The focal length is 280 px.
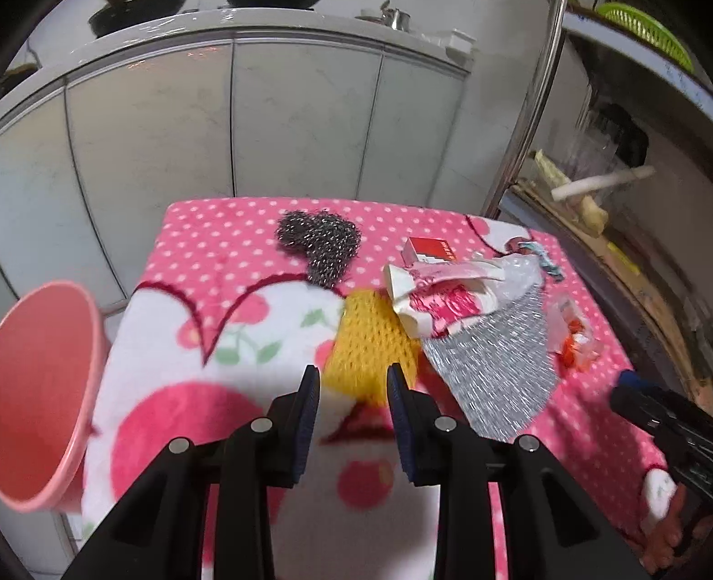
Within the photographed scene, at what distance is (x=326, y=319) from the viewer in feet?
0.64

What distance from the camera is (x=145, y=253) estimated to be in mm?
594

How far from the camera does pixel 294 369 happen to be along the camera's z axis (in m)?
0.16

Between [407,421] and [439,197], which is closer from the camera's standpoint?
[407,421]

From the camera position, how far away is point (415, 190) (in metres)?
1.03

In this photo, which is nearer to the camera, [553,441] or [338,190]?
[553,441]

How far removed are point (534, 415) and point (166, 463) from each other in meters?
0.20

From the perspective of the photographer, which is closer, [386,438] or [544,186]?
[386,438]

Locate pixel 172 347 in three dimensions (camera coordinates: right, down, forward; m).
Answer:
(-0.122, 0.036, 0.153)

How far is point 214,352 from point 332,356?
0.08m

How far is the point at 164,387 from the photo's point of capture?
0.13 meters

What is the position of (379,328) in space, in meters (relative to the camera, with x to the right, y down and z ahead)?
(0.015, 0.024, 0.178)

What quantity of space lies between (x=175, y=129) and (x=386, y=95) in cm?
57.1

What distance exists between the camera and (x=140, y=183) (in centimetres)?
47.3

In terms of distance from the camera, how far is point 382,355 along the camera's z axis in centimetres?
16.7

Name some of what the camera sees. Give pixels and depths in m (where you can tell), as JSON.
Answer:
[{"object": "crumpled pink-and-white wrapper", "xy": [441, 299], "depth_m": 0.183}, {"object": "steel wool scrubber", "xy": [321, 249], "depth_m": 0.203}, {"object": "red-and-white carton", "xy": [428, 251], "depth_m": 0.231}, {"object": "pink bin", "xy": [37, 394]}]

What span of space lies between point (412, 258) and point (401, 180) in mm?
816

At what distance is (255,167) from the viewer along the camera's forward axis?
638mm
